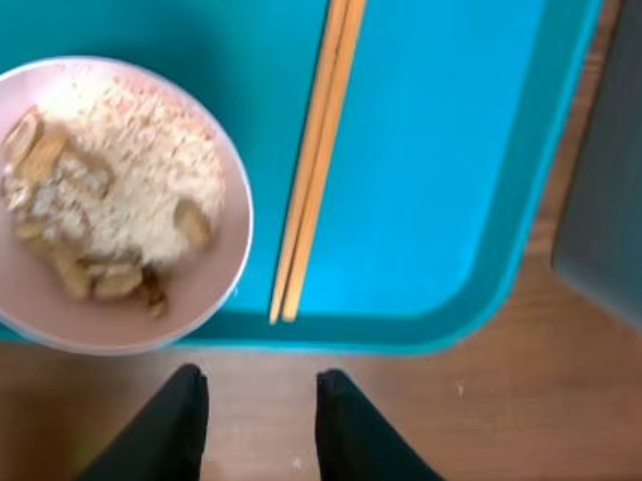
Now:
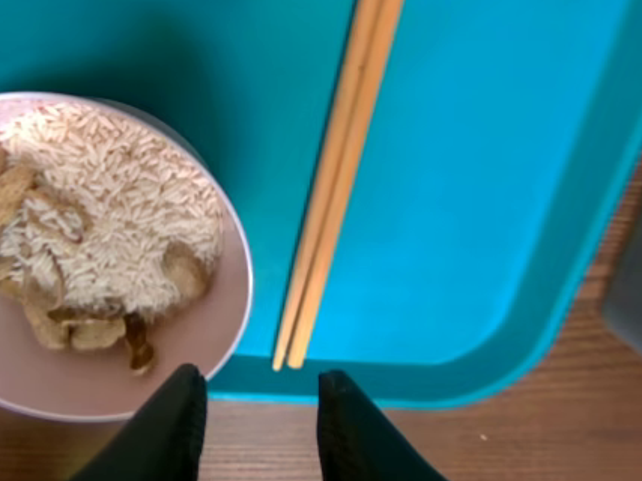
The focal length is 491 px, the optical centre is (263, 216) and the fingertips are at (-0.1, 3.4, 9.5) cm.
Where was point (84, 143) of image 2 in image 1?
[111, 111]
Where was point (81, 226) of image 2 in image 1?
[107, 182]
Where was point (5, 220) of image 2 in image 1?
[42, 177]
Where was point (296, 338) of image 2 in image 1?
[290, 290]
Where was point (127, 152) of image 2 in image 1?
[145, 119]
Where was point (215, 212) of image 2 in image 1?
[218, 172]
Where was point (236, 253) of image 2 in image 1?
[237, 206]
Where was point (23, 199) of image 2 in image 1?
[58, 158]
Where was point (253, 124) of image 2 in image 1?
[249, 96]
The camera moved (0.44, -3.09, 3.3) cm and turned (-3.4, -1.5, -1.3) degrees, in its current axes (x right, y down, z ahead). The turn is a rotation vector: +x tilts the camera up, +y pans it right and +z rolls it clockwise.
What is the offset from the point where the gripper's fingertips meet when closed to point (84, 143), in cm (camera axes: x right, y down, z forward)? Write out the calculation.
Same point in image 1: (111, 111)
Lens distortion: small
With the camera's turn undone = (111, 111) rotated by (3.4, 1.5, 1.3) degrees = (126, 78)
Parallax in y = 78 - 143 = -65 px
Pixels from centre = 78 - 216 = -138 px
Depth = (focal length * move down - pixels from centre * move ahead) / parallax = (491 * (-3.09) - (-138) * 3.3) / (-65) = (-1517.19 - (-455.4)) / (-65) = -1061.79 / (-65) = 16.3 cm
Right of the camera = (x - centre x) * depth / focal length = (84 - 263) * 16.3 / 491 = -5.9 cm
Down from the camera = (y - centre y) * depth / focal length = (143 - 216) * 16.3 / 491 = -2.4 cm
Offset = (right, down, depth) - fingertips = (-5.9, -2.4, 16.3) - (-0.1, 3.4, 9.5) = (-5.8, -5.8, 6.8) cm
Would closing now pinch that exact spot? no
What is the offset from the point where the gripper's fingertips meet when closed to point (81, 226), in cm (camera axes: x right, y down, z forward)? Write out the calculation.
Same point in image 1: (107, 182)
Lens distortion: small
With the camera's turn undone = (107, 182) rotated by (3.4, 1.5, 1.3) degrees = (121, 150)
Parallax in y = 150 - 226 = -76 px
Pixels from centre = 150 - 216 = -66 px
Depth = (focal length * move down - pixels from centre * move ahead) / parallax = (491 * (-3.09) - (-66) * 3.3) / (-76) = (-1517.19 - (-217.8)) / (-76) = -1299.39 / (-76) = 17.1 cm
Right of the camera = (x - centre x) * depth / focal length = (81 - 263) * 17.1 / 491 = -6.3 cm
Down from the camera = (y - centre y) * depth / focal length = (226 - 216) * 17.1 / 491 = 0.3 cm
Offset = (right, down, depth) - fingertips = (-6.3, 0.3, 17.1) - (-0.1, 3.4, 9.5) = (-6.2, -3.1, 7.6) cm
Would closing now pinch that exact spot? no
